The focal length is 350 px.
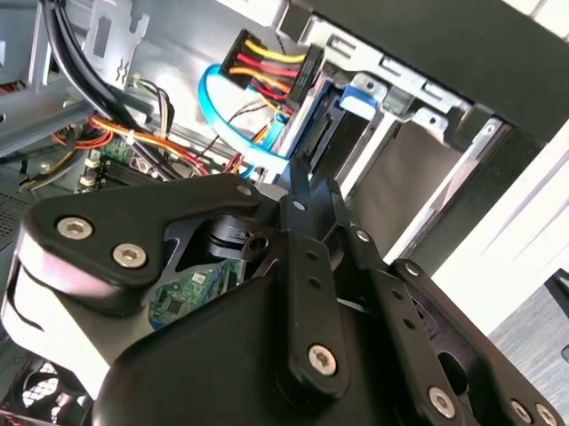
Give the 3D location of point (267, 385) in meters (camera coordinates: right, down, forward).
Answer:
(-0.003, 0.031, 0.062)

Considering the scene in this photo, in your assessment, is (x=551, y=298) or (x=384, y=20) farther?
(x=551, y=298)

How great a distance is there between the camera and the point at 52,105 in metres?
0.24

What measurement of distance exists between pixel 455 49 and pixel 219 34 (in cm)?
21.6

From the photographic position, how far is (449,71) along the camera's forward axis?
14.5cm

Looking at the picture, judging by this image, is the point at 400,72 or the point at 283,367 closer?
the point at 283,367

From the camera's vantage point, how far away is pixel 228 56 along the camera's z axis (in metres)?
0.17

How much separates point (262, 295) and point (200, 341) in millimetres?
21

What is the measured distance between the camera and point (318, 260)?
0.09m

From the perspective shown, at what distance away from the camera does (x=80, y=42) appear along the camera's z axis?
0.956 ft

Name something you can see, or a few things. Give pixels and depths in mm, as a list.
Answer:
- bundled power connector (268, 67): 154 mm
- disk (325, 125): 179 mm

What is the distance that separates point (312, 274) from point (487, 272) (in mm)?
401

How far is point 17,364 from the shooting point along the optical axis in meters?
0.34

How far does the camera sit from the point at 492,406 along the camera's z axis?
0.08 meters

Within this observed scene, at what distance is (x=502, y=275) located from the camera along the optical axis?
41.0 centimetres

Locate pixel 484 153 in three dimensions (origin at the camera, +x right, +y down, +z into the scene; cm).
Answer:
(9.6, -2.8, 16.6)

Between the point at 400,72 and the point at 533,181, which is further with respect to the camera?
the point at 533,181

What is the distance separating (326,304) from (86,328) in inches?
1.88
